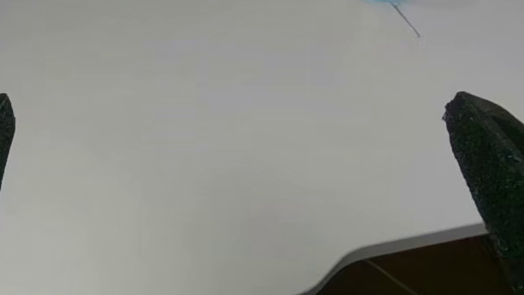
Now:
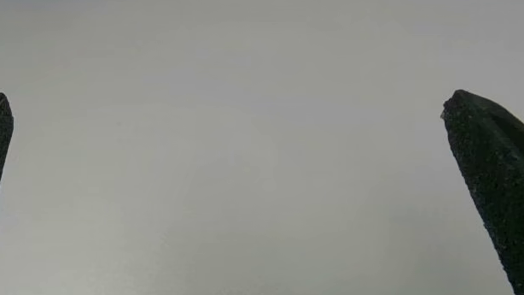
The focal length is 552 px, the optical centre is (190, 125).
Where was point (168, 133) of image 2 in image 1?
[60, 171]
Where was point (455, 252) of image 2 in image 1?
[254, 247]
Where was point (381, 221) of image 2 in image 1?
[210, 230]
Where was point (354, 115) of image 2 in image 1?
[195, 151]
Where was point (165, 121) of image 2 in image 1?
[56, 161]
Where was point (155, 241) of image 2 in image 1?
[57, 256]
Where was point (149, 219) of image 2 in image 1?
[52, 240]
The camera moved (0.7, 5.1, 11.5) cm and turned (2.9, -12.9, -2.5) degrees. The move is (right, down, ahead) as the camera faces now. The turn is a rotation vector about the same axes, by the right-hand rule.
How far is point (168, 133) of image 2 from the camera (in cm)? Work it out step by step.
Match in image 1: (60, 171)
Lens distortion: small
Without the rotation = (60, 171) rotated by (-2.9, 12.9, 2.5) degrees = (184, 195)
Shift in y = 195 − 133 = 62 px
Pixels from centre = 195 − 125 = 70 px
Depth = (focal length × move down − pixels from centre × move ahead) / shift = (552 × 5.1 − 70 × 11.5) / 62 = (2815.2 − 805) / 62 = 2010.2 / 62 = 32.4 cm
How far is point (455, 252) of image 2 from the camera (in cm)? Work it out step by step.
Match in image 1: (254, 247)
Lens distortion: small
Without the rotation = (254, 247) rotated by (-2.9, 12.9, 2.5) degrees = (381, 290)
Shift in x = 381 − 455 = -74 px
Pixels from centre = 381 − 190 = 191 px
Depth = (focal length × move right − pixels from centre × move ahead) / shift = (552 × 0.7 − 191 × 11.5) / (-74) = (386.4 − 2196.5) / (-74) = -1810.1 / (-74) = 24.5 cm
